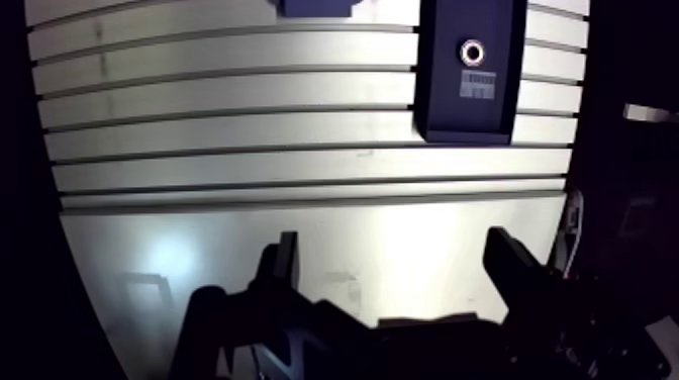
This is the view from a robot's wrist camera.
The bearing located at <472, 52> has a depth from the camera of 44.1cm.
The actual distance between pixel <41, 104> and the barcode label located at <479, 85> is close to 60.2cm.
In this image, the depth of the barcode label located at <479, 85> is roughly 46.1cm.
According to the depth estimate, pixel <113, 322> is 58.7cm from the camera.
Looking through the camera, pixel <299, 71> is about 45.3cm away.
